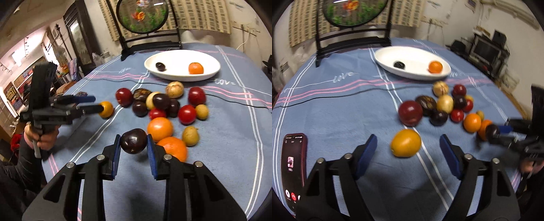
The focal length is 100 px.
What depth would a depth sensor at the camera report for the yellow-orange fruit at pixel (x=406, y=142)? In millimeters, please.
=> 120
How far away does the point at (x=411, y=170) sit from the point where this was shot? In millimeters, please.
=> 122
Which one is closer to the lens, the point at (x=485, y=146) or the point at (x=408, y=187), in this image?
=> point at (x=408, y=187)
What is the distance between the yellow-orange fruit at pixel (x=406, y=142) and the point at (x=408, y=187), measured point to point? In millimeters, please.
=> 61
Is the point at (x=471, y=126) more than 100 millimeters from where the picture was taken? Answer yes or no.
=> yes
